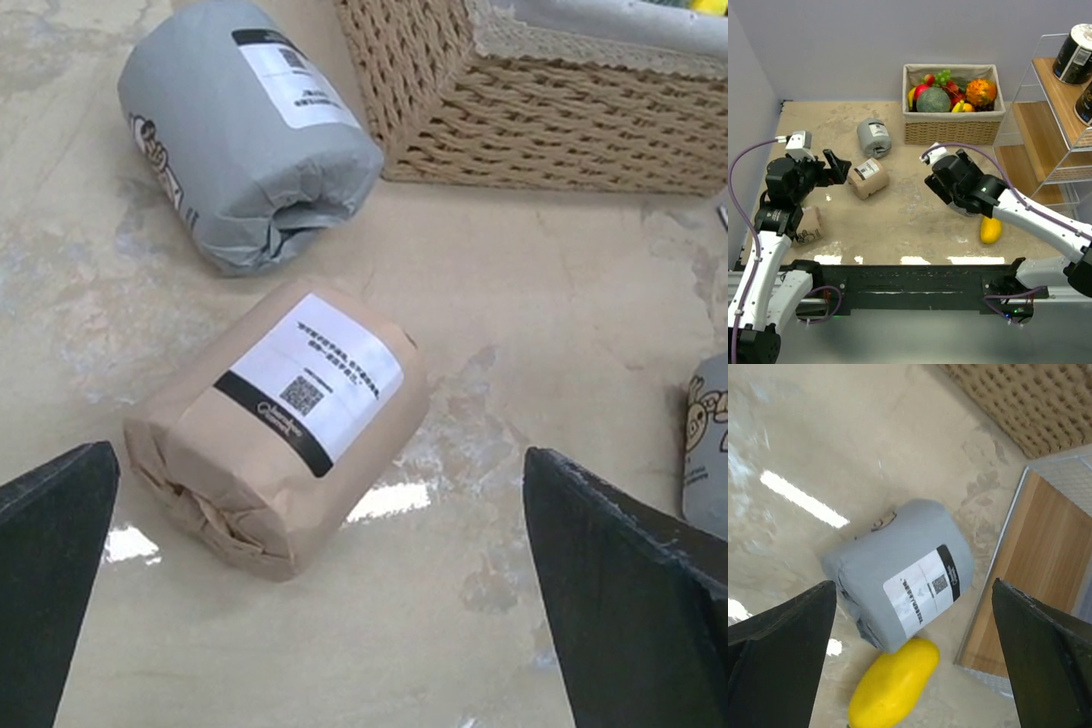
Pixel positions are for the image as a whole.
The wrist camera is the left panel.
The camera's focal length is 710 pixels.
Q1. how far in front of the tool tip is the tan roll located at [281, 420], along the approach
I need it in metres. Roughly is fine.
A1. 0.09 meters

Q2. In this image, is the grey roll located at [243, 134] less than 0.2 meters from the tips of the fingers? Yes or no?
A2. No

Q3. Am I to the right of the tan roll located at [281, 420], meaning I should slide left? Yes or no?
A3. Yes

